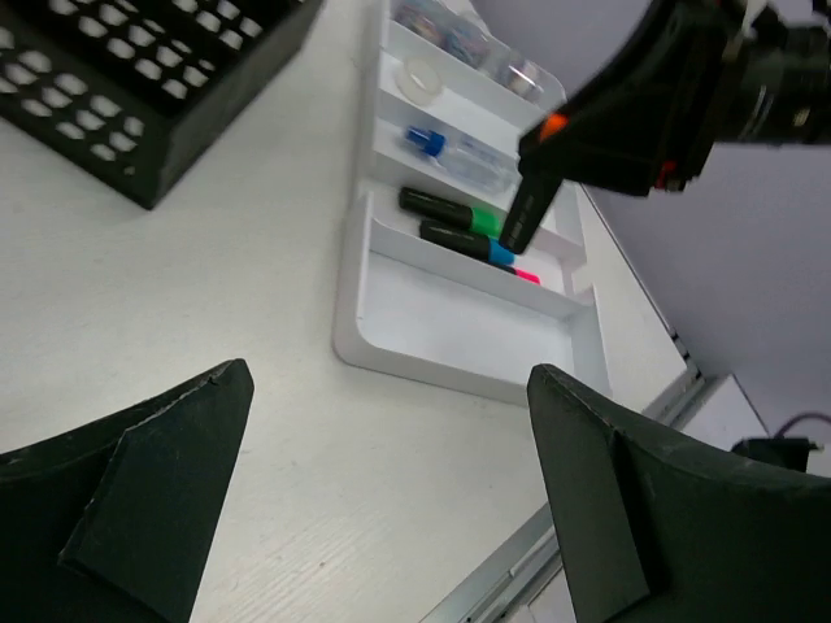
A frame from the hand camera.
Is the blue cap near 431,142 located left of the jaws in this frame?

no

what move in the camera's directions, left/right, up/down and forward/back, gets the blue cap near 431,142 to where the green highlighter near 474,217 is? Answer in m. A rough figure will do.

right: 0.04; down: 0.08; back: 0.01

